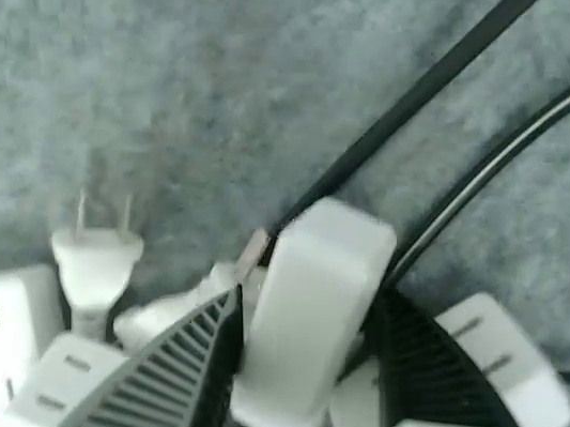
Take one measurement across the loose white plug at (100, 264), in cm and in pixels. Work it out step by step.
True size ≈ 2.5 cm
Opposite edges: (51, 242), (130, 277)
Apparent size = √((130 - 51)² + (277 - 242)²) = 86 px
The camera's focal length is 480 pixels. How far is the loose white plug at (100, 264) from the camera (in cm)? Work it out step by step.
Depth = focal length · true size / apparent size = 480 · 2.5 / 86 = 14.0 cm
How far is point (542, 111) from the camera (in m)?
0.111
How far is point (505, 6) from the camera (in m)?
0.106
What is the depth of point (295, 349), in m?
0.107
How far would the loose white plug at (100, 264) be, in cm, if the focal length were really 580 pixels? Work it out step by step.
Depth = focal length · true size / apparent size = 580 · 2.5 / 86 = 16.9 cm
